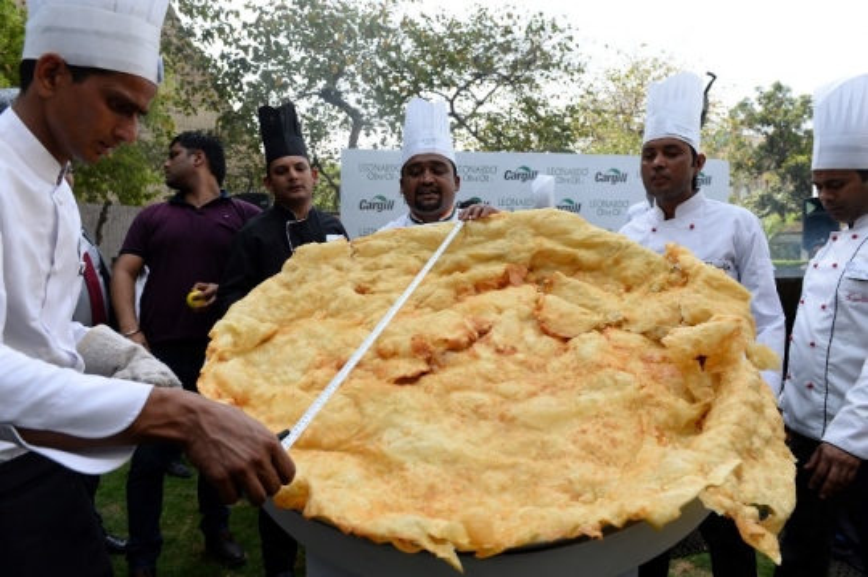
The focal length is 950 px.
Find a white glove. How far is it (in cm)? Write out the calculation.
Location: (122, 359)
Endpoints: (79, 341), (180, 384)
Size in pixels = √((180 − 79)² + (384 − 341)²) = 110 px
Actual size ≈ 23.0 cm
Distance = focal length × actual size ÷ size in pixels = 950 × 23.0 ÷ 110 = 198.6 cm
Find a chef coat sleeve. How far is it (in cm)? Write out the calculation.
Location: (762, 291)
Endpoints: (746, 212), (780, 392)
Size in pixels = √((780 − 746)² + (392 − 212)²) = 183 px
Actual size ≈ 54.1 cm
Distance = focal length × actual size ÷ size in pixels = 950 × 54.1 ÷ 183 = 280.8 cm
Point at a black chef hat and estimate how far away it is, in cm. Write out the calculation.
Location: (280, 132)
Endpoints: (274, 108), (286, 155)
Size in pixels = √((286 − 274)² + (155 − 108)²) = 49 px
Actual size ≈ 16.9 cm
Distance = focal length × actual size ÷ size in pixels = 950 × 16.9 ÷ 49 = 327.7 cm
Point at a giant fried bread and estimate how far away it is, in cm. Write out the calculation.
Location: (513, 388)
Endpoints: (209, 359), (778, 417)
Size in pixels = √((778 − 209)² + (417 − 359)²) = 572 px
Actual size ≈ 113.6 cm
Distance = focal length × actual size ÷ size in pixels = 950 × 113.6 ÷ 572 = 188.7 cm
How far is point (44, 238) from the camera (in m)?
1.829
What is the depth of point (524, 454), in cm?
176.2
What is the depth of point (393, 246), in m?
2.270
